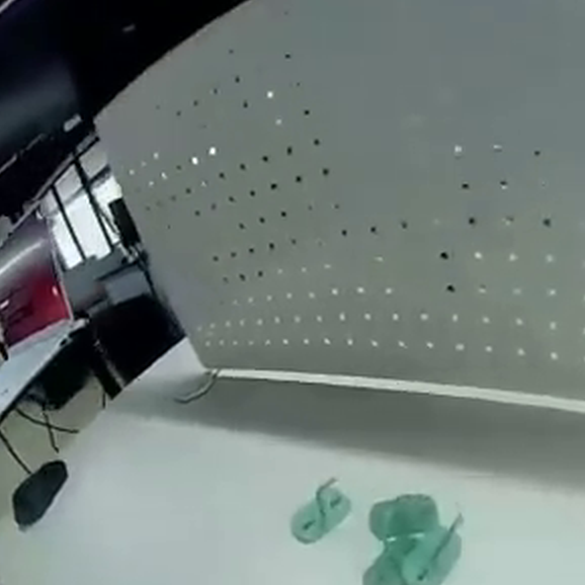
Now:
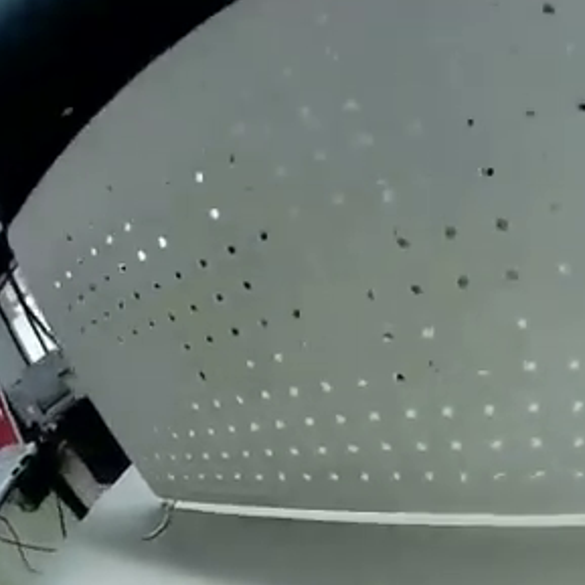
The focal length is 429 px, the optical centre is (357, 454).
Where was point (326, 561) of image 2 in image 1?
[358, 420]
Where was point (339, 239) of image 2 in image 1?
[408, 137]
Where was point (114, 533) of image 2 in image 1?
[154, 396]
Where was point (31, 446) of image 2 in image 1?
[80, 322]
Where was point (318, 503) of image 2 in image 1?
[357, 370]
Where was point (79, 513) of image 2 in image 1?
[113, 392]
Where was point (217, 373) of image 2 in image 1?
[285, 242]
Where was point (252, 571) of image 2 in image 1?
[288, 426]
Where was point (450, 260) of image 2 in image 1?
[496, 162]
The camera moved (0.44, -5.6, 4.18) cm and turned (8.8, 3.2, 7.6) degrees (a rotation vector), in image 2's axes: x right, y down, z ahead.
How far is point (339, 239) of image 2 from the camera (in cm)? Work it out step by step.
Same point in image 1: (408, 137)
Lens distortion: too large to triangulate
Depth by eye ≈ 20.4 cm
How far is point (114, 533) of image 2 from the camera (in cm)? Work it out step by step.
Same point in image 1: (154, 396)
Lens distortion: too large to triangulate
Depth by eye ≈ 47.6 cm
